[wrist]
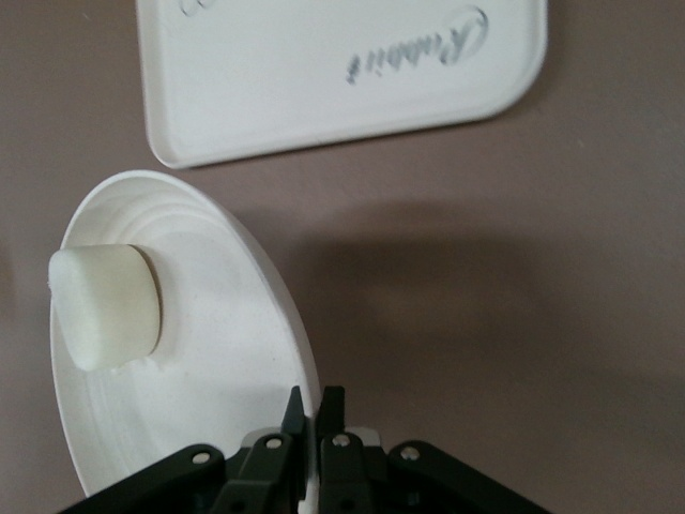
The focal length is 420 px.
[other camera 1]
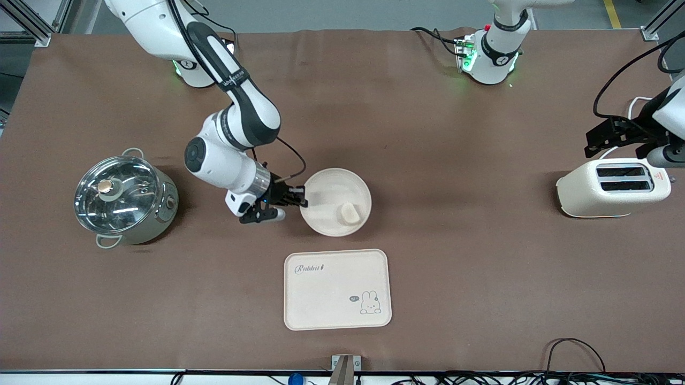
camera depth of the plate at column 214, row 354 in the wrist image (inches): 8.3
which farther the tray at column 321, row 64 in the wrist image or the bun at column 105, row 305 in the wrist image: tray
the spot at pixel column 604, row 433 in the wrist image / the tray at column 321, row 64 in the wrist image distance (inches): 10.6
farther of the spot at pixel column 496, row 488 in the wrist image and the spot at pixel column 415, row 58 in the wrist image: spot at pixel column 415, row 58 in the wrist image
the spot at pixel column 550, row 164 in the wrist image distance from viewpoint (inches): 8.4
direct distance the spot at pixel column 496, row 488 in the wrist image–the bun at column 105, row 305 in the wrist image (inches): 7.7
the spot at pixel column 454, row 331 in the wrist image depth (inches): 9.7
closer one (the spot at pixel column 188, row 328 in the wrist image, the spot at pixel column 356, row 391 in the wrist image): spot at pixel column 188, row 328 in the wrist image
